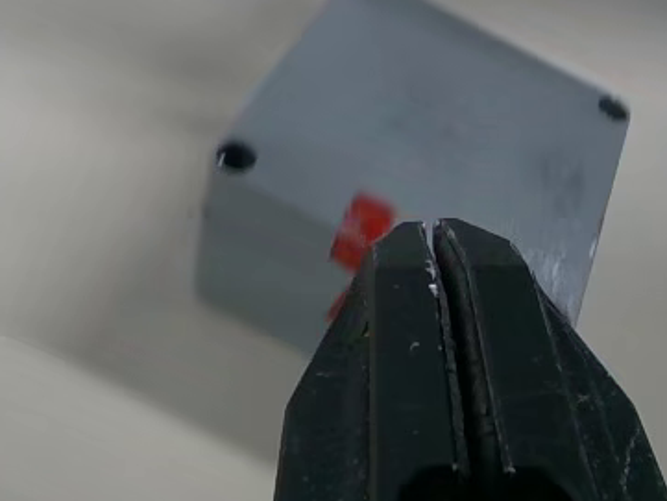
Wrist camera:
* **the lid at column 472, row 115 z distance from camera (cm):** 14.8
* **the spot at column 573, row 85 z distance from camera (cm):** 15.9
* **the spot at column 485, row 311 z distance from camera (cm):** 7.0
